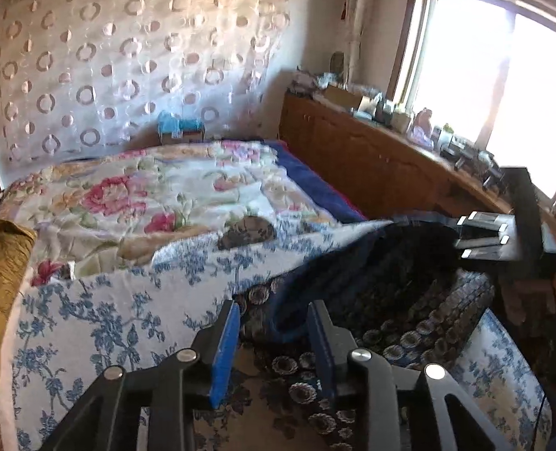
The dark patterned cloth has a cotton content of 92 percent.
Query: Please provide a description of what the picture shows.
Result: The picture shows a bedroom in which a dark patterned cloth lies on a bed with floral bedding, with gripper fingers in the foreground, a second gripper at the right, and a wooden cabinet and a bright window behind.
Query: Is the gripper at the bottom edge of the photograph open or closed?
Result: The gripper is open.
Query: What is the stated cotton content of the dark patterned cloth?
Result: The stated cotton content of the cloth is 92 percent.
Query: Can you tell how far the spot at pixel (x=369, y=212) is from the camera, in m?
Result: Roughly 1.44 meters from the viewpoint.
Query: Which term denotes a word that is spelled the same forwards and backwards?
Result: Such a word is called a palindrome.
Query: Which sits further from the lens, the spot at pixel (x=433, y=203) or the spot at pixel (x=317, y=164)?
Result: the spot at pixel (x=317, y=164)
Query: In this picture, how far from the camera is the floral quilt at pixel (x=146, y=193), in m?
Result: Estimated at 0.78 meters.
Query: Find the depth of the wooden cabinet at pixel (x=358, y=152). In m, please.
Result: Its depth is about 1.42 meters.
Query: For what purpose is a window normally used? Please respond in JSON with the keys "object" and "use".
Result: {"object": "window", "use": "letting light and air into a room"}
